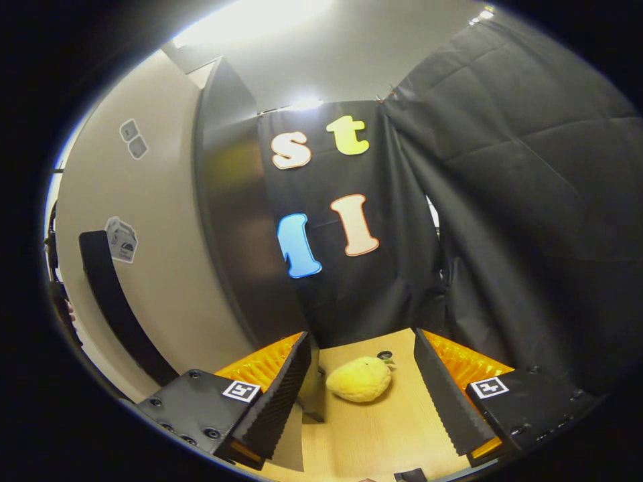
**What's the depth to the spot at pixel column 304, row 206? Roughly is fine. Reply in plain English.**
I'd estimate 38 in.

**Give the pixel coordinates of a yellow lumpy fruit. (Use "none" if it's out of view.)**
column 360, row 379

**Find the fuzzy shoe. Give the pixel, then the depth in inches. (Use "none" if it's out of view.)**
none

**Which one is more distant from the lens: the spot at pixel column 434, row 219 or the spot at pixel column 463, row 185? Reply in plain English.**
The farther one is the spot at pixel column 434, row 219.

